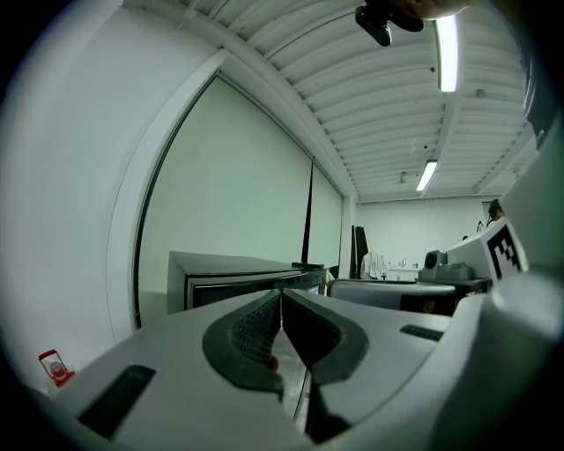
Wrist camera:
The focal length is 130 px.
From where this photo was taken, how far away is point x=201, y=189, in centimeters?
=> 76.5 cm.
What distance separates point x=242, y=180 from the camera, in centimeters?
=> 103.0 cm.
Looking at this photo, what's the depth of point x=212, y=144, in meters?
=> 0.809 m.
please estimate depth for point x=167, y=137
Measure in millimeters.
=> 546 mm.
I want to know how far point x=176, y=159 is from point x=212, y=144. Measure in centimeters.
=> 29.6 cm.
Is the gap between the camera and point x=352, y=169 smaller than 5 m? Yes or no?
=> Yes.
